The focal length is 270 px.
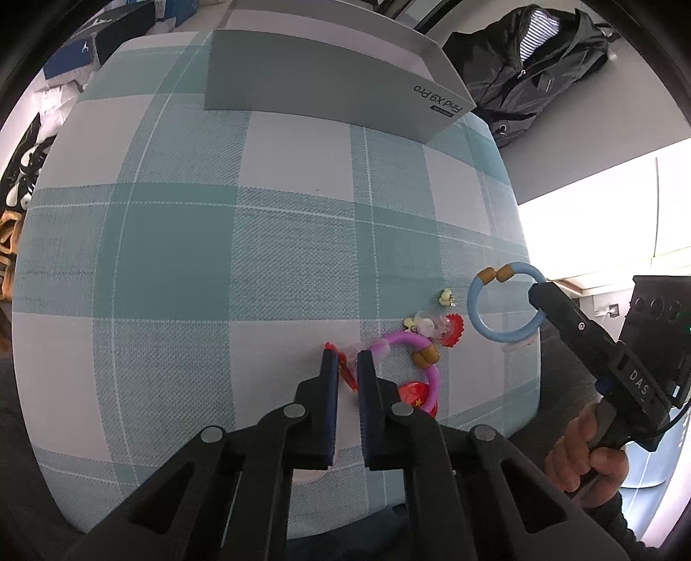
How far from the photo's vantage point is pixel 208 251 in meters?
0.115

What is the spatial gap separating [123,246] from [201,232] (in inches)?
1.69

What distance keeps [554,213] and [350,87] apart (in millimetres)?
508

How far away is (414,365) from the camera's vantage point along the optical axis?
0.160 meters

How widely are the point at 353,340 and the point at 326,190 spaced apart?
8.9 cm

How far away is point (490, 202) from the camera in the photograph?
0.750ft

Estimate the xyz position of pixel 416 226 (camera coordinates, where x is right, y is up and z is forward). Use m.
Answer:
(0.050, 0.047, 0.177)

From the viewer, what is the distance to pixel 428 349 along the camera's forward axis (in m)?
0.150

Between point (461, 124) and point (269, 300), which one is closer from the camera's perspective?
point (269, 300)

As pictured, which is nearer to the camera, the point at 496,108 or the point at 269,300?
the point at 269,300

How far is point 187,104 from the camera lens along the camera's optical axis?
4.47 inches

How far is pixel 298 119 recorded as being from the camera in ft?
0.484

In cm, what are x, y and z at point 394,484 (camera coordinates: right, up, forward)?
(3.3, -12.5, 14.0)

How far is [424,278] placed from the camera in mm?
173

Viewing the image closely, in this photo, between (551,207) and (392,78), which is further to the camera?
(551,207)

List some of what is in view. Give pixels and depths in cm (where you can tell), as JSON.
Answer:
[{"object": "checked cloth", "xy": [172, 259], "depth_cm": 10.7}, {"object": "red disc", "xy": [412, 395], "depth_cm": 14.9}, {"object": "blue bracelet", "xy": [503, 309]}, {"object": "purple bracelet", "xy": [410, 345]}, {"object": "red clip", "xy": [345, 371], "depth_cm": 13.6}]

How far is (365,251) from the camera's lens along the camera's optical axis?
15.5 centimetres

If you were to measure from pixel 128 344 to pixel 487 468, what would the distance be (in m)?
0.144
